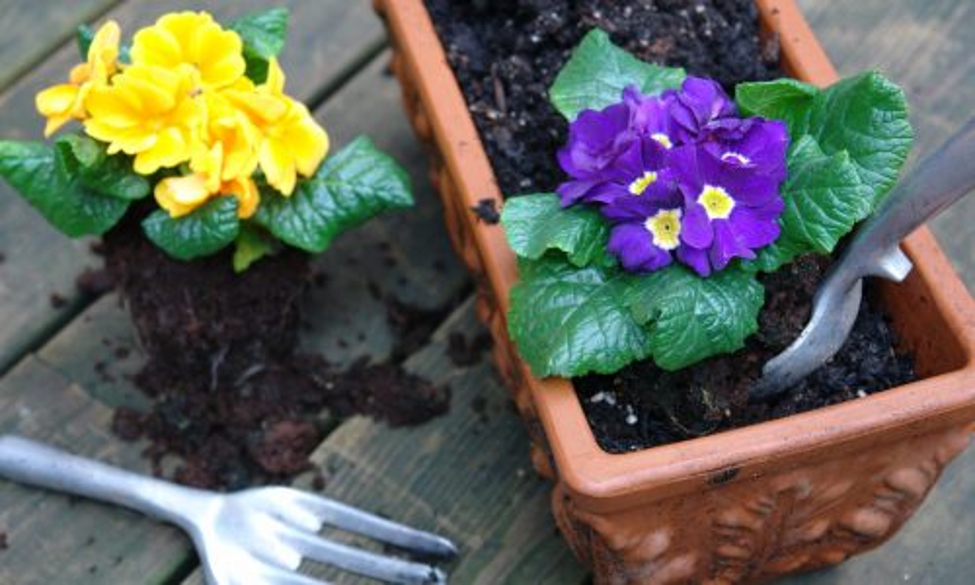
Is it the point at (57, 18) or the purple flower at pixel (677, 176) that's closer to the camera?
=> the purple flower at pixel (677, 176)
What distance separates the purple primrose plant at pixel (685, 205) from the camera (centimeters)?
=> 84.2 cm
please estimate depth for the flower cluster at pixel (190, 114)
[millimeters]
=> 940 mm
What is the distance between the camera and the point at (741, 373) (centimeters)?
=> 87.5 cm
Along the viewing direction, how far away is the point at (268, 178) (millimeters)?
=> 953 mm
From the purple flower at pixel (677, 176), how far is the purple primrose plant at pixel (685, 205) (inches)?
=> 0.5 in
